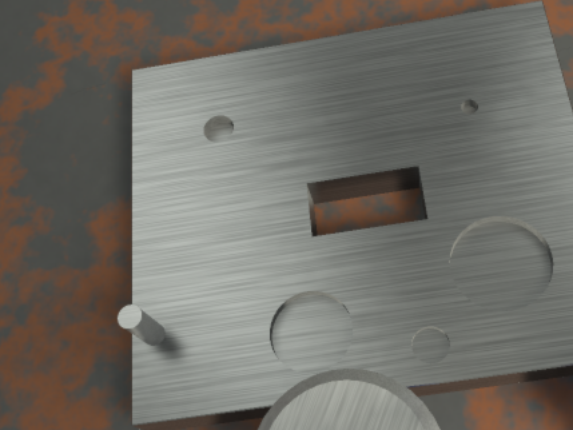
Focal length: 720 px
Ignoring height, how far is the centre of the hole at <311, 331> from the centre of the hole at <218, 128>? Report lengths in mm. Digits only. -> 116
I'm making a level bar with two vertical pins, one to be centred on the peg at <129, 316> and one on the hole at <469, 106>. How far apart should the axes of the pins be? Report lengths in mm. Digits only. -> 182
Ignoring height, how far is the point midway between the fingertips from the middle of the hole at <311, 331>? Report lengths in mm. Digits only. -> 73
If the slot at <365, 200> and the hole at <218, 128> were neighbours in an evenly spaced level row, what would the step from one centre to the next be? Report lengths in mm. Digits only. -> 86
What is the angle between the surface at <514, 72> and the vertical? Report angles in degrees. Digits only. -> 90
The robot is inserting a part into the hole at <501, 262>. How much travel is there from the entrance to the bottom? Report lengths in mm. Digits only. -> 6
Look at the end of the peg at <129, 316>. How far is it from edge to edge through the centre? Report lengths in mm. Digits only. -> 10
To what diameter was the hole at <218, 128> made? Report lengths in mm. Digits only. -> 15
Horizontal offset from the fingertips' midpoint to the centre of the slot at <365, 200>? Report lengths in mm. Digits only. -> 128
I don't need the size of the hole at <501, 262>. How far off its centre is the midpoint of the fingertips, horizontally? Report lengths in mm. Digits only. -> 109
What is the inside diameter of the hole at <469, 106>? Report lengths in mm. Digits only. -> 8
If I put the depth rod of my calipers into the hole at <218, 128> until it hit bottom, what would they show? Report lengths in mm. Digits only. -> 7
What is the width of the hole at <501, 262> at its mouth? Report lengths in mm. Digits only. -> 45
